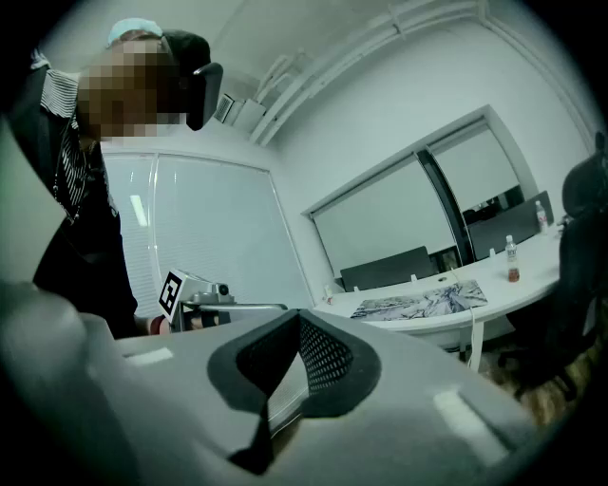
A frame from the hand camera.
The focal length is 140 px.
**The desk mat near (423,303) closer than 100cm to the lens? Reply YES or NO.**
YES

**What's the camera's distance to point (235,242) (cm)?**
104.2

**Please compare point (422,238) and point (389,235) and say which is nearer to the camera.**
point (422,238)

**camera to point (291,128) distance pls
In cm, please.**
157.5

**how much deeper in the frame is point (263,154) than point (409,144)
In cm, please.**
71.2

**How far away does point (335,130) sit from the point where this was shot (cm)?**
121.5

